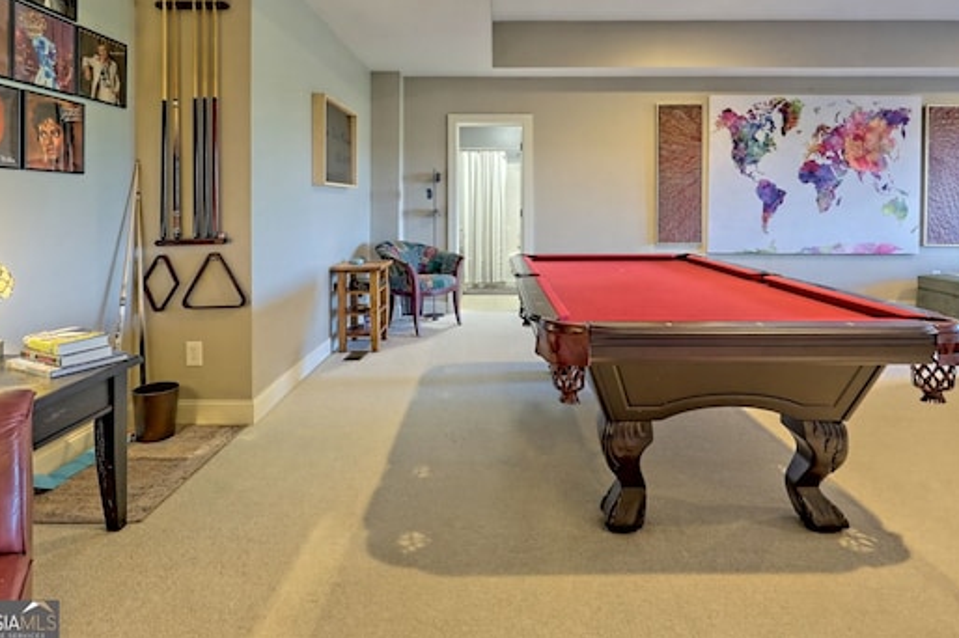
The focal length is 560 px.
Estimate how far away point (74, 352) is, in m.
1.707
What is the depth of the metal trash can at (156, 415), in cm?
253.9
